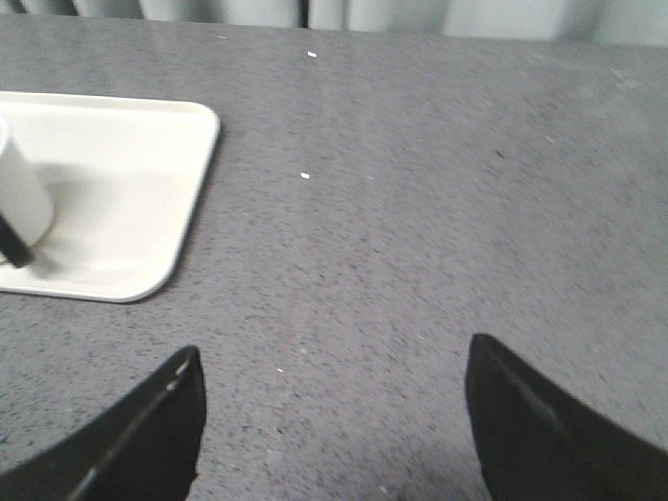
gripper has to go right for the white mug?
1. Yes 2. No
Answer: 2.
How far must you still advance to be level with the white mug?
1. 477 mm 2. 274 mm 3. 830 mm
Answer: 2.
